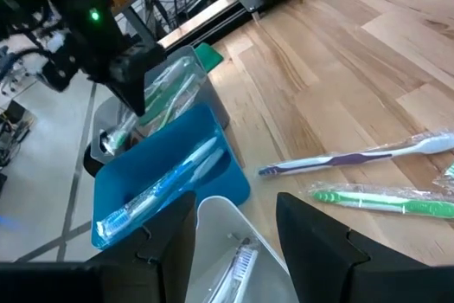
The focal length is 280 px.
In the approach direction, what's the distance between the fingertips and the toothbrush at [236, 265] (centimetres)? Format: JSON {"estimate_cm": 10.9}
